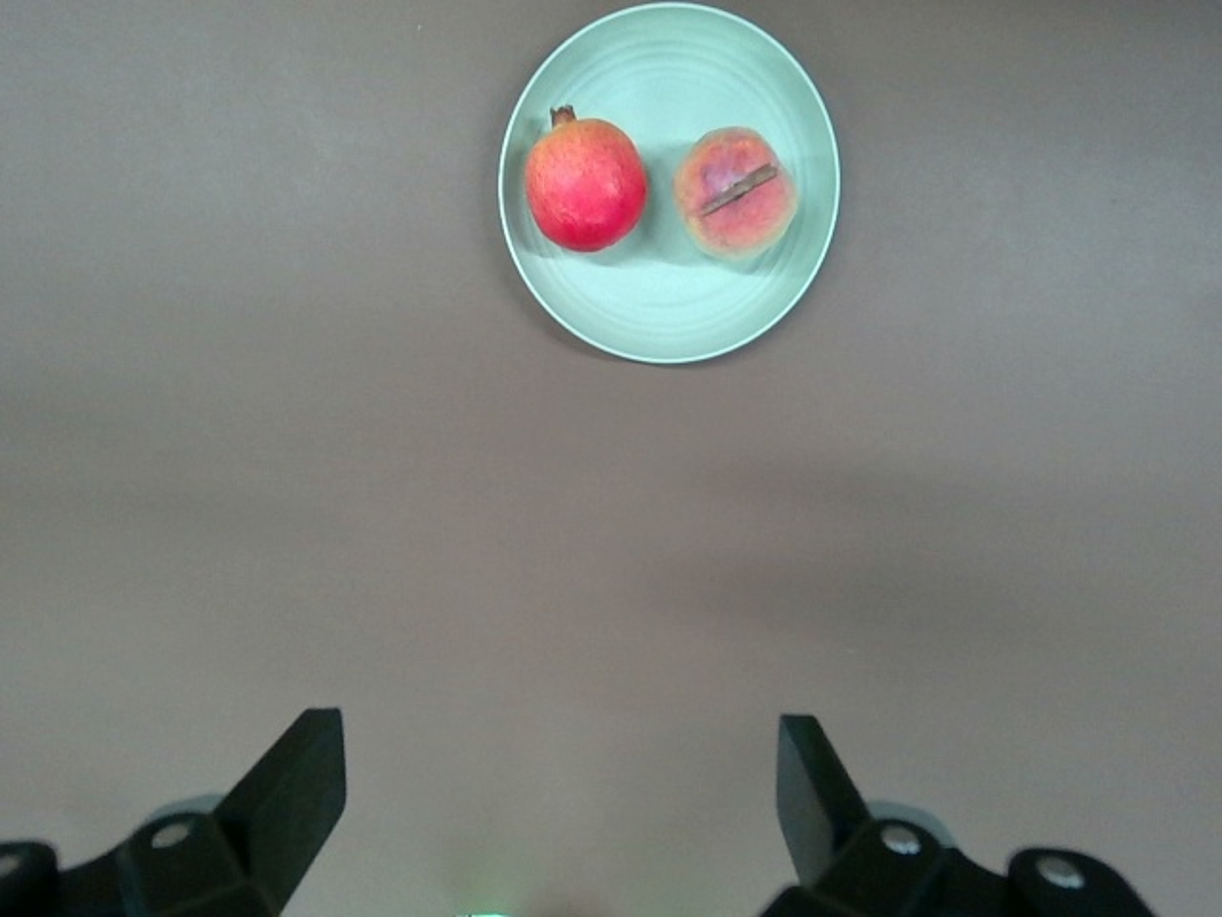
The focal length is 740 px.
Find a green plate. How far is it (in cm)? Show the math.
Position in the image: (669, 71)
Edges: (499, 182), (839, 182)
Size in the image = 839 - 499 = 340 px
Real size ~ 22.7 cm
Distance = focal length * real size / size in the image = 740 * 22.7 / 340 = 49.4 cm
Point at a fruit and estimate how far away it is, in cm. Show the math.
Position in the image: (587, 190)
Edges: (556, 243), (614, 127)
Size in the image = sqrt((614 - 556)**2 + (243 - 127)**2) = 130 px
Real size ~ 7.8 cm
Distance = focal length * real size / size in the image = 740 * 7.8 / 130 = 44.4 cm
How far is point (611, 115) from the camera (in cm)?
49.5
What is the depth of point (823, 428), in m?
0.553
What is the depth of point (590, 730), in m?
0.612
